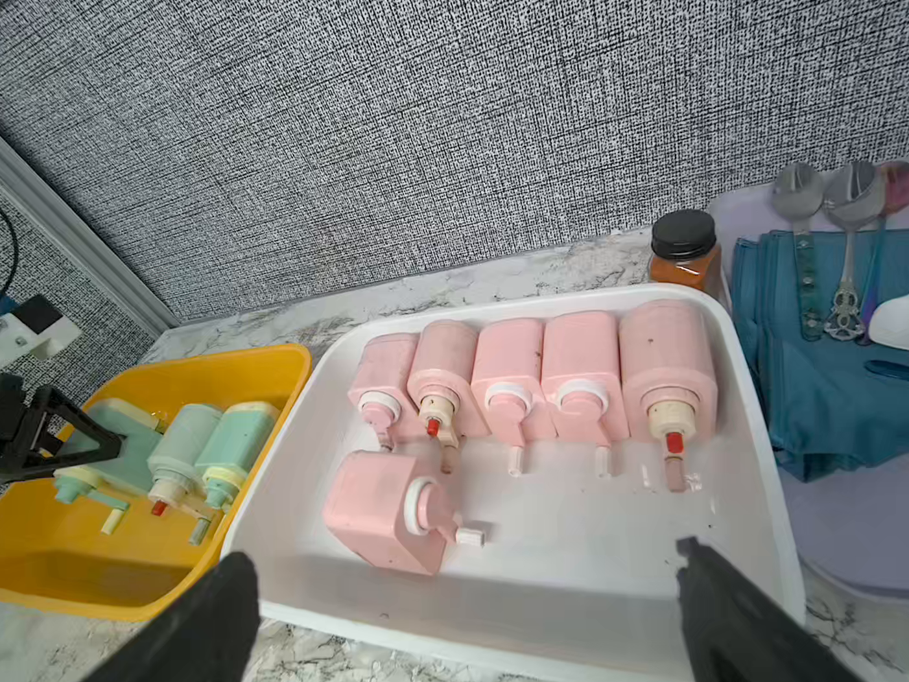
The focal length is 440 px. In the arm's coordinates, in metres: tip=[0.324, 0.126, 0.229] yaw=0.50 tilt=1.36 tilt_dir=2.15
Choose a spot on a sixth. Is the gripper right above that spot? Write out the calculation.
Sixth: pixel (385, 514)
Spot straight below the gripper: below the picture
Error right in the picture ≈ -0.107 m
Error up in the picture ≈ 0.106 m
Picture right, in the arm's axes = (cos(yaw), sin(yaw)) = (cos(0.50), sin(0.50)) = (0.878, 0.479)
Picture up, in the arm's axes = (-sin(yaw), cos(yaw)) = (-0.479, 0.878)
Move = error right · picture right + error up · picture up = -0.107 · (0.878, 0.479) + 0.106 · (-0.479, 0.878) = (-0.145, 0.042) m
New position = tip + move = (0.324, 0.126) + (-0.145, 0.042) = (0.179, 0.168) m
Distance to move = √((-0.145)² + 0.042²) = 0.151 m
Lined up (within 0.02 m)? 0.151 ≥ 0.02, so no
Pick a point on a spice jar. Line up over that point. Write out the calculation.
Spice jar: pixel (684, 251)
Spot straight below the gripper: below the picture
Error right in the picture ≈ 0.128 m
Error up in the picture ≈ 0.241 m
Picture right, in the arm's axes = (cos(yaw), sin(yaw)) = (cos(0.50), sin(0.50)) = (0.878, 0.479)
Picture up, in the arm's axes = (-sin(yaw), cos(yaw)) = (-0.479, 0.878)
Move = error right · picture right + error up · picture up = 0.128 · (0.878, 0.479) + 0.241 · (-0.479, 0.878) = (-0.003, 0.273) m
New position = tip + move = (0.324, 0.126) + (-0.003, 0.273) = (0.321, 0.399) m
Distance to move = √((-0.003)² + 0.273²) = 0.273 m
Lined up before the move (within 0.02 m)? 0.273 ≥ 0.02, so no
